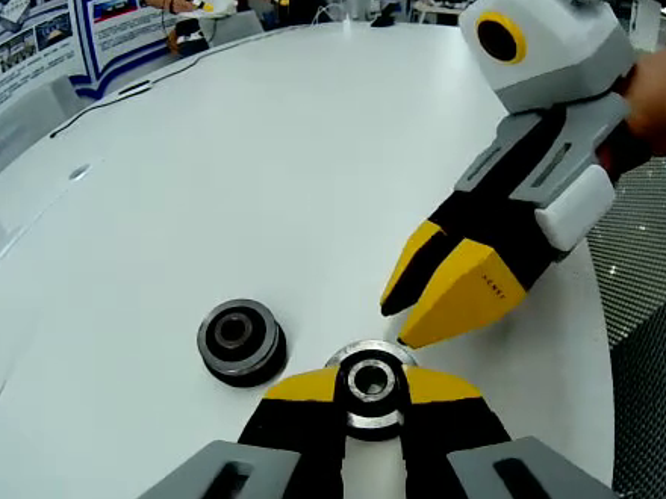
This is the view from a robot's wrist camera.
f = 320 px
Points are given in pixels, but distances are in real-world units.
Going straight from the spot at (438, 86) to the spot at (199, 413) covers 505 mm.
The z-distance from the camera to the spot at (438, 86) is 436 mm.
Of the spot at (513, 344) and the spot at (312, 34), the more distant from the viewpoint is the spot at (312, 34).
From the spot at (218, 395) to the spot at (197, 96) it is 555 mm.
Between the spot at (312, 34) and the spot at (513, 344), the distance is 1257 mm.
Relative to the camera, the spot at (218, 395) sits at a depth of 142 mm.
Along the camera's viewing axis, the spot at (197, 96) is 518 mm out.
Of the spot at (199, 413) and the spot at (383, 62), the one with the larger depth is the spot at (383, 62).
